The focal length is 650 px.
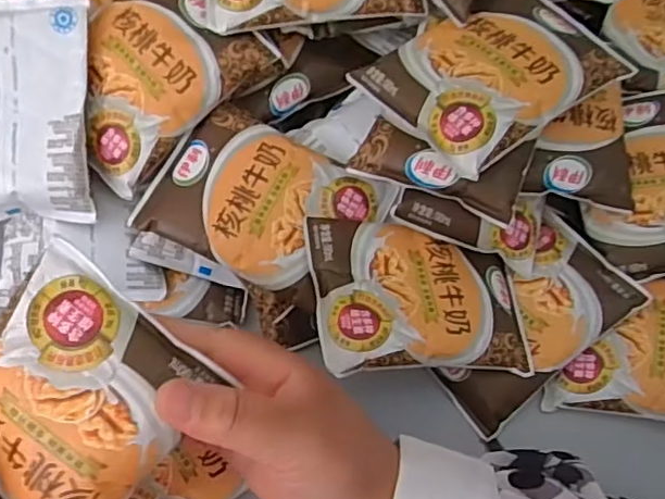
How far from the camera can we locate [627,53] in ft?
1.498

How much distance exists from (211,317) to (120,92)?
146mm

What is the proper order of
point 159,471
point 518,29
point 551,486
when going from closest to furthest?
point 551,486 < point 159,471 < point 518,29

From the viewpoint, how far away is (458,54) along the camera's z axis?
37.4 centimetres

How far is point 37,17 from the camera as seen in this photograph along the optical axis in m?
0.394

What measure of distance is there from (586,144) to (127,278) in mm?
292

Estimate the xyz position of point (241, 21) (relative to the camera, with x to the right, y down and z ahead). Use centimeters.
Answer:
(-5.3, -13.3, 39.7)

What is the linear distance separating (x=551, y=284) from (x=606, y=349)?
0.051 m

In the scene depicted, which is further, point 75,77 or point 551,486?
point 75,77

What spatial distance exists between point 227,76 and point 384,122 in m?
0.098

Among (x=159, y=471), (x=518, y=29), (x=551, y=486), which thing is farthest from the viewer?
(x=518, y=29)

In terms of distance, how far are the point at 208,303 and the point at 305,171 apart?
0.353ft

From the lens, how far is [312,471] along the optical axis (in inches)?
10.19

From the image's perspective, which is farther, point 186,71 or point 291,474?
point 186,71

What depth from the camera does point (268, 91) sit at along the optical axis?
43.2 centimetres

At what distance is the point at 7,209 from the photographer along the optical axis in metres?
0.391

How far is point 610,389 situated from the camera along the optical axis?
0.375m

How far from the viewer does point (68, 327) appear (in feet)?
0.861

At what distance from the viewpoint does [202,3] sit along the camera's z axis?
0.404 m

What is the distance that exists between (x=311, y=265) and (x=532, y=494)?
16.9cm

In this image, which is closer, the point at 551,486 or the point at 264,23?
the point at 551,486

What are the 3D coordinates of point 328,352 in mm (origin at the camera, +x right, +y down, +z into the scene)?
(-2, 56, 342)

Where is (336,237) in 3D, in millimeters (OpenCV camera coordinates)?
(3, -6, 381)
